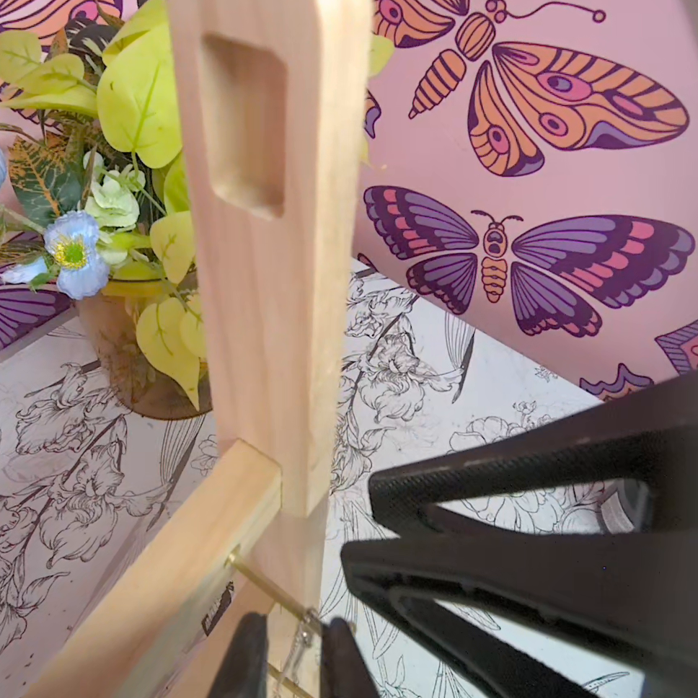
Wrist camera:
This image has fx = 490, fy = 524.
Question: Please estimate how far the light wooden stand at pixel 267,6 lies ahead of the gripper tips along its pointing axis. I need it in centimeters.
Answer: 0.6 cm or so.

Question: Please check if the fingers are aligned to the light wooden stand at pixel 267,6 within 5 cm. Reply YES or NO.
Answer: NO

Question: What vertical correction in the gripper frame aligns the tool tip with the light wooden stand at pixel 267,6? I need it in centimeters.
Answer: The gripper should go 9.8 cm up.

